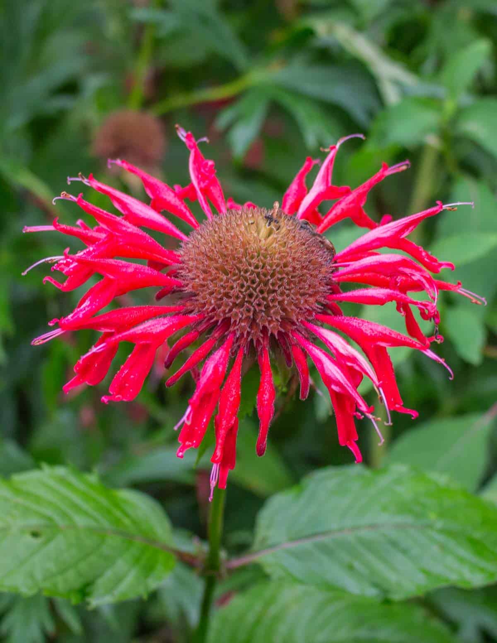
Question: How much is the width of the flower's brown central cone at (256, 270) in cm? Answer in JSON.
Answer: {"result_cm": 2.4}

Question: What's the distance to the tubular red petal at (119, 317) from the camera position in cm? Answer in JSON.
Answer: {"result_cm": 14.1}

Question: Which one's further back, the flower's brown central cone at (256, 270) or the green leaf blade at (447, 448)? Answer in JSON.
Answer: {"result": "green leaf blade"}

